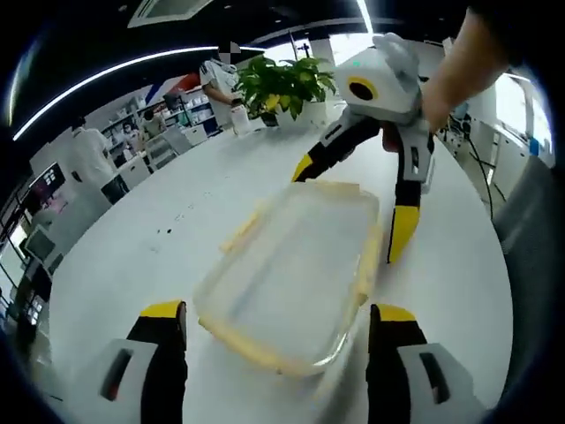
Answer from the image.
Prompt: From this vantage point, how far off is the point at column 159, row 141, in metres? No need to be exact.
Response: Roughly 2.22 m from the viewpoint.

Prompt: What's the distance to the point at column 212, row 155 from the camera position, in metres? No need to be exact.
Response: Maybe 0.67 m.

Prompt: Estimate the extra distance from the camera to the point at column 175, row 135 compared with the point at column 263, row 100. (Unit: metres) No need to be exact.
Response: Around 1.43 m, I think.

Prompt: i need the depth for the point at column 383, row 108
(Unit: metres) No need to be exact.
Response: I'd say 0.13 m.

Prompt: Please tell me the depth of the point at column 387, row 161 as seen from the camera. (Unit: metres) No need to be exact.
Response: Close to 0.37 m.

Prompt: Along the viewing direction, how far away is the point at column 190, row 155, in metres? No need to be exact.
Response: 0.81 m from the camera.

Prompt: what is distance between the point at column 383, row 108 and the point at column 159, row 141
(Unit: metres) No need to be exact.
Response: Estimated: 3.03 m.

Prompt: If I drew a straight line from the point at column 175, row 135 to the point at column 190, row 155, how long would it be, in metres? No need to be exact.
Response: About 1.64 m.

